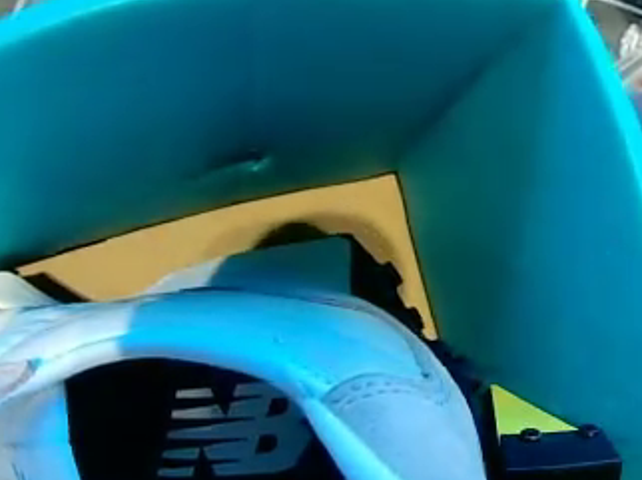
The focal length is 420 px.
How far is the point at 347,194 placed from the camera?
19.7 cm

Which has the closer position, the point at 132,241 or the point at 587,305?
the point at 587,305

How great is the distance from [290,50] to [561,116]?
6.5 cm

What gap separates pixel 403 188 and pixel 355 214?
0.084 feet

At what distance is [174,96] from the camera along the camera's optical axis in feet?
0.303

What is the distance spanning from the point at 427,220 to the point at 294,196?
62 millimetres

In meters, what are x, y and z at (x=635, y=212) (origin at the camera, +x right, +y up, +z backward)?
(0.063, 0.006, -0.068)

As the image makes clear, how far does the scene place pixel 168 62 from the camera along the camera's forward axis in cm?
7.9

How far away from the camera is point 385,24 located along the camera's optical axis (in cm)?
8.2

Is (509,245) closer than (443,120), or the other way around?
(509,245)

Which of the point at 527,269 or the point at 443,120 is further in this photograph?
the point at 443,120

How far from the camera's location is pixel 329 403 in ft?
0.221

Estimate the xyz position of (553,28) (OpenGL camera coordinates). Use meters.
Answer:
(0.050, 0.051, -0.078)

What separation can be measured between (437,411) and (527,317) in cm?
6.0

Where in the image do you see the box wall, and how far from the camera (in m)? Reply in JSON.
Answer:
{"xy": [565, 245], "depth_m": 0.092}

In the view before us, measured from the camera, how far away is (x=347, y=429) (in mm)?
65

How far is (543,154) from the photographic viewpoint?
0.305ft

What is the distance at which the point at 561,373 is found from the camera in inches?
4.03

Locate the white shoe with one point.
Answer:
(198, 383)
